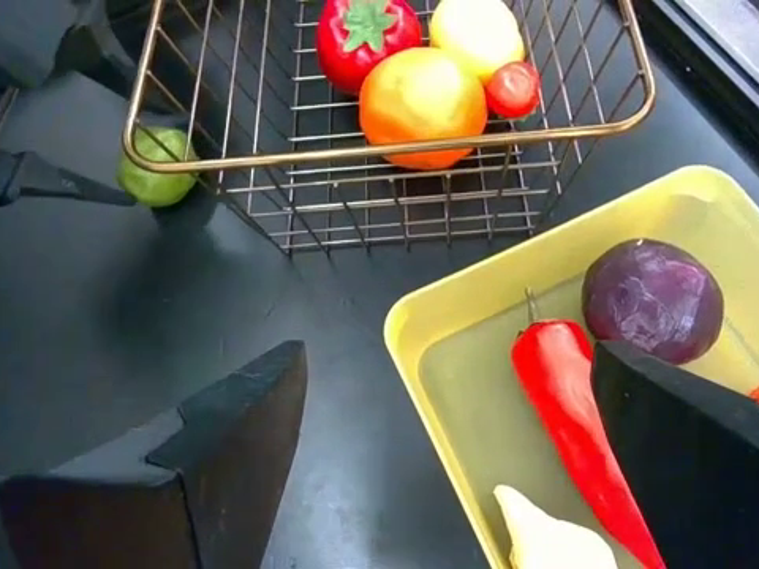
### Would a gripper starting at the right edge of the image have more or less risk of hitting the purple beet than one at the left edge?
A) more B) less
A

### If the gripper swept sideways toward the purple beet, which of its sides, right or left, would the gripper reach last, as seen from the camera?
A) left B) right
B

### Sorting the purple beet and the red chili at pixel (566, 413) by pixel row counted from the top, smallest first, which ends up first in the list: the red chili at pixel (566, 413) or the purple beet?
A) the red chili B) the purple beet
B

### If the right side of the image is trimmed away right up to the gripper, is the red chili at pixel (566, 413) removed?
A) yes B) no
A

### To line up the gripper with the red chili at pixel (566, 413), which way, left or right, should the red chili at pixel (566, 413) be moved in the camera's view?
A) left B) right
A

